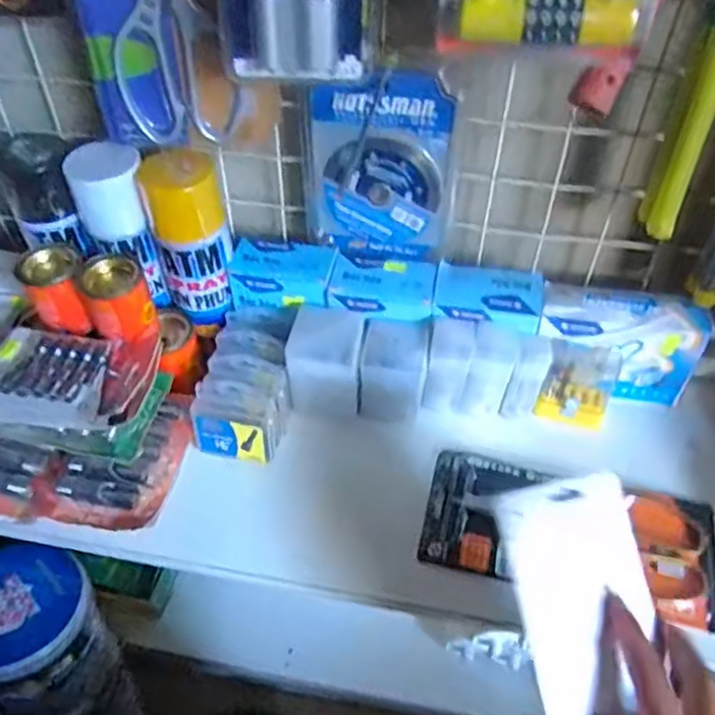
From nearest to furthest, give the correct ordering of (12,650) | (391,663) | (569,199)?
(12,650)
(569,199)
(391,663)

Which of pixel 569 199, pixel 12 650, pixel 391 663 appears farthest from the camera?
pixel 391 663

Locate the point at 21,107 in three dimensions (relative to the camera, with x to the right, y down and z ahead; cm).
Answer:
(-31.3, -23.3, 61.3)

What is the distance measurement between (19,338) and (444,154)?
40.0 cm

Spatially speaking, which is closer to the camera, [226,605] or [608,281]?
[608,281]

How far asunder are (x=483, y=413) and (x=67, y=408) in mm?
361

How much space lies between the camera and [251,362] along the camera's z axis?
0.57 metres

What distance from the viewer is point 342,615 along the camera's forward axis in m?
0.80

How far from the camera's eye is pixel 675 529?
1.786 feet

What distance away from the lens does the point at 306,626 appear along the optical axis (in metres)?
0.80

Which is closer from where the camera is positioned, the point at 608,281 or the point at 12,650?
the point at 12,650

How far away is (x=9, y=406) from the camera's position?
1.772 feet

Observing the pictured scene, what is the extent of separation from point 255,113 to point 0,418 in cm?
32.3

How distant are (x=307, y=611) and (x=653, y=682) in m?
0.53

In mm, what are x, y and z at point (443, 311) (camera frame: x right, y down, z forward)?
(75, -41, 575)

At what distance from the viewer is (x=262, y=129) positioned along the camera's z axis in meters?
0.53

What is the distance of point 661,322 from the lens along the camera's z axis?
0.56m

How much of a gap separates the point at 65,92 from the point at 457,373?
1.436 feet

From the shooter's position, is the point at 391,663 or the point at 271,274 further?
the point at 391,663

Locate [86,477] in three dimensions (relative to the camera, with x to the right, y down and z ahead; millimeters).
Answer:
(-224, 99, 542)

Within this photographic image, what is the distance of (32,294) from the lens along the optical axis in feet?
1.91

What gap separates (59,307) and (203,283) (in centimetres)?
12.8

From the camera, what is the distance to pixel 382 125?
0.53m
